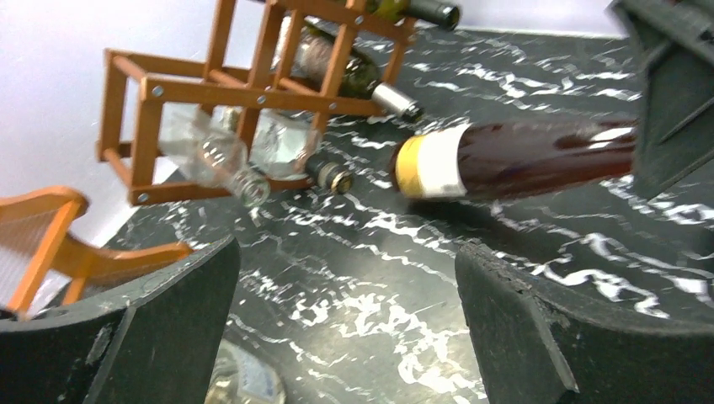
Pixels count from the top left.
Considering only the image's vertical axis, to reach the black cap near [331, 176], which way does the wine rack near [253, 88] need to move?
down
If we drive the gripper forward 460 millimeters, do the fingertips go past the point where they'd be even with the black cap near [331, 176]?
yes
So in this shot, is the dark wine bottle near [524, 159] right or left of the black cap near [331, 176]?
right
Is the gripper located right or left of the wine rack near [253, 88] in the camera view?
right
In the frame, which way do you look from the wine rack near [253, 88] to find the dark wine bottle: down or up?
down
